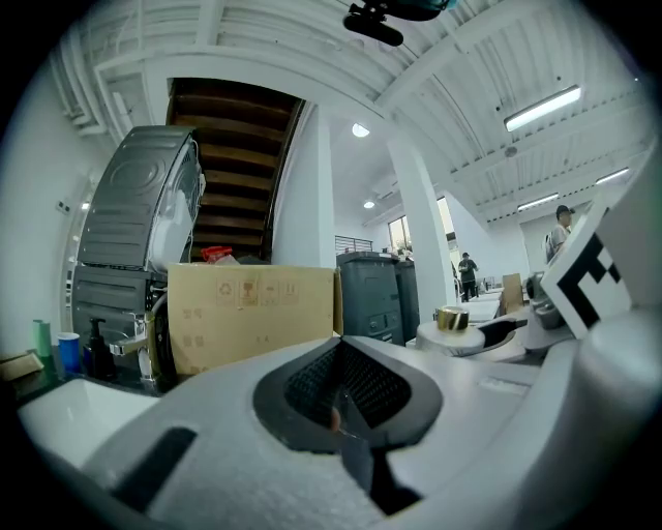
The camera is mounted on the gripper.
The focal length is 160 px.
the cardboard box located at (254, 310) distance to camera: 40 centimetres
far object pixel (206, 363) vs pixel (418, 248): pixel (418, 248)
pixel (390, 169) camera depth: 464 centimetres
pixel (206, 363)–the cardboard box located at (254, 310) distance: 21 centimetres
pixel (228, 182) z-depth: 137 centimetres
distance camera to pixel (344, 275): 103 centimetres
pixel (327, 275) camera depth: 55 centimetres
